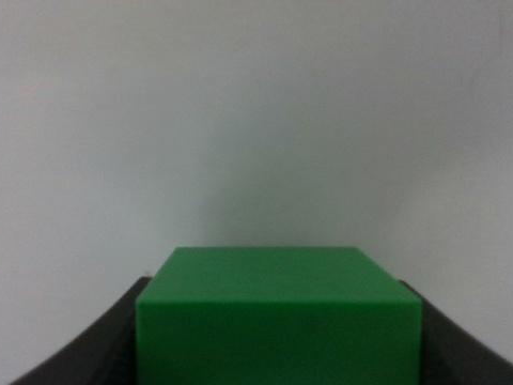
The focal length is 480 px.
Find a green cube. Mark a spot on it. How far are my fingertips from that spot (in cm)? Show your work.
Where the fingertips would meet: at (268, 320), depth ≈ 11.9 cm
Green cube: at (278, 316), depth ≈ 8.9 cm
Ahead = object depth − fingertip depth = 8.9 − 11.9 = -3.0 cm
Right of the fingertips ≈ 0.0 cm
Down from the fingertips ≈ -0.9 cm
Distance = √(ahead² + right² + down²) = √((-3.0)² + 0.0² + (-0.9)²) = 3.1 cm
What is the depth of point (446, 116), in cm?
14.6
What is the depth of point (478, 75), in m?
0.14
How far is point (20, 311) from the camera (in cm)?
15.0
